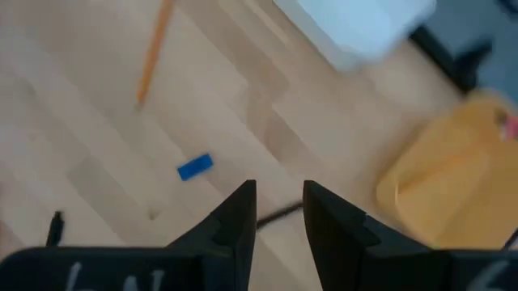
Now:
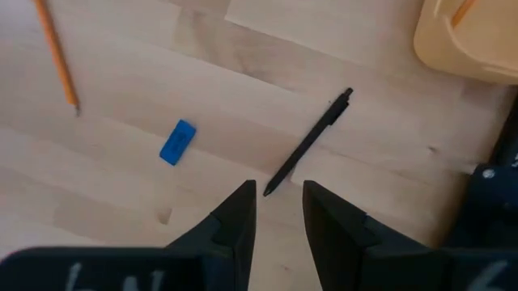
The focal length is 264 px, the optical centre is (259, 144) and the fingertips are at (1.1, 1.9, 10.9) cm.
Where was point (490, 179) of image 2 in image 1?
out of view
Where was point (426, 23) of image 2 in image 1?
[387, 180]
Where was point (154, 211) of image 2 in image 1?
[148, 207]
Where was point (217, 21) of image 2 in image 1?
[266, 104]
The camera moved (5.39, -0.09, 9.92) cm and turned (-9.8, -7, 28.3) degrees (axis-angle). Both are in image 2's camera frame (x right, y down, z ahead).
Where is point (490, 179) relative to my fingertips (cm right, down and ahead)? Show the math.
Match in image 1: out of view, so can't triangulate
Estimated depth ≈ 25.2 cm
Right of the camera ≈ 22.4 cm
Down from the camera ≈ 3.4 cm
Offset = (right, down, depth) − fingertips = (22.4, 3.4, 25.2) − (1.1, 1.9, 10.9) = (21.3, 1.5, 14.3) cm
Between the fingers? no
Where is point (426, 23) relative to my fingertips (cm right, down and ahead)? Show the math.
Match in image 1: (387, 180)
Lens distortion: small
Without the rotation = (387, 180) rotated by (9.8, 7, -28.3) degrees = (421, 59)
Parallax in y = 59 − 23 = 36 px
Pixels from centre = 59 − 144 = -85 px
Depth = (focal length × move down − pixels from centre × move ahead) ÷ parallax = (264 × (-0.09) − (-85) × 9.92) ÷ 36 = (-23.76 − (-843.2)) ÷ 36 = 819.44 ÷ 36 = 22.8 cm
Right of the camera ≈ 14.7 cm
Down from the camera ≈ -10.6 cm
Offset = (right, down, depth) − fingertips = (14.7, -10.6, 22.8) − (1.1, 1.9, 10.9) = (13.6, -12.5, 11.9) cm
Between the fingers? no
